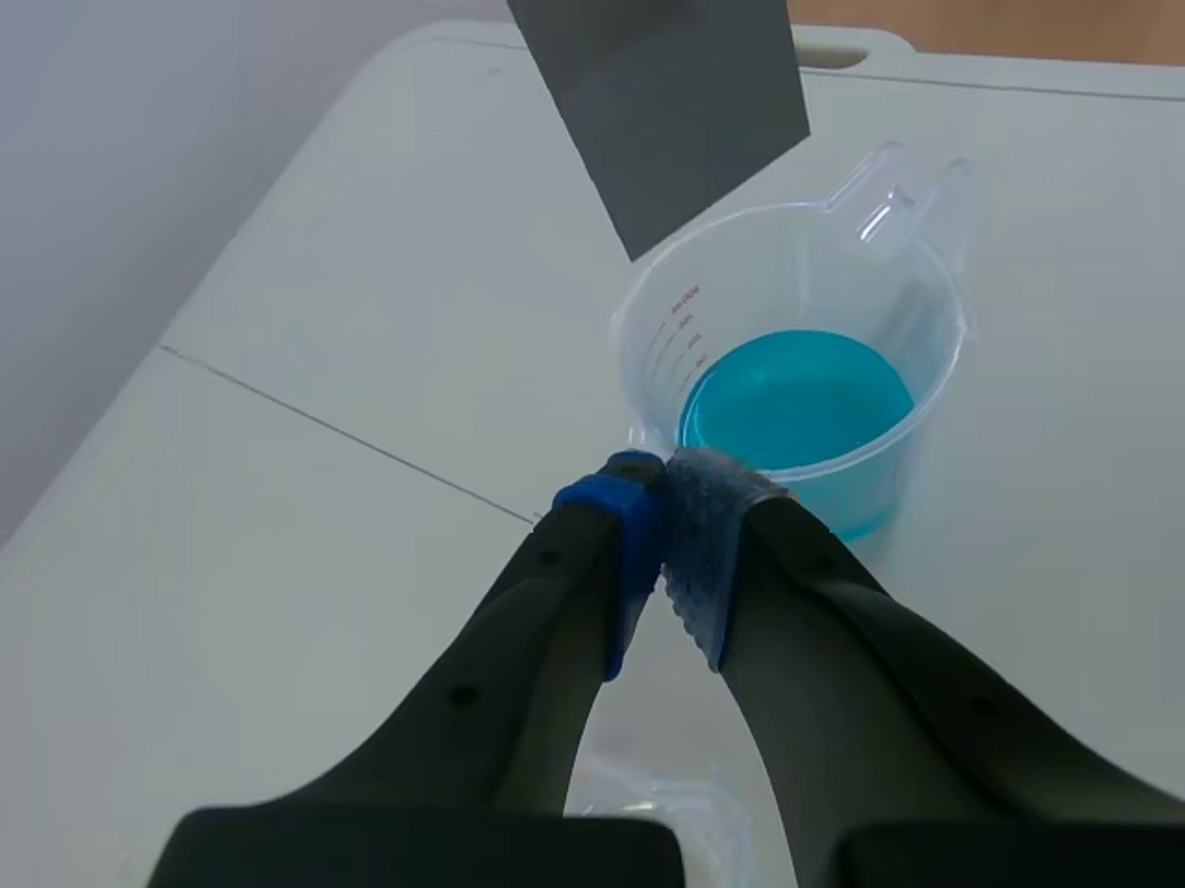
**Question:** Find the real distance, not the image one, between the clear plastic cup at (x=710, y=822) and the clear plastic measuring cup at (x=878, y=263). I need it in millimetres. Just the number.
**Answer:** 184

